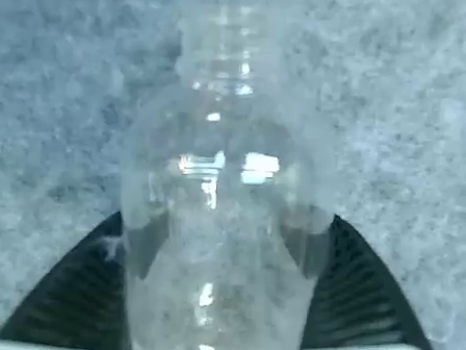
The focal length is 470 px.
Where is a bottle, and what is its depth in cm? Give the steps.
Pixel: (227, 242)
Edges: (122, 185), (313, 185)
Size in pixels = 313 - 122 = 191 px
Actual size ≈ 4.4 cm
Distance = focal length · actual size / size in pixels = 470 · 4.4 / 191 = 10.8 cm
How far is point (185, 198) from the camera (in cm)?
10.4
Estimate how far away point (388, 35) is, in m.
0.099
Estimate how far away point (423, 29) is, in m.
0.098
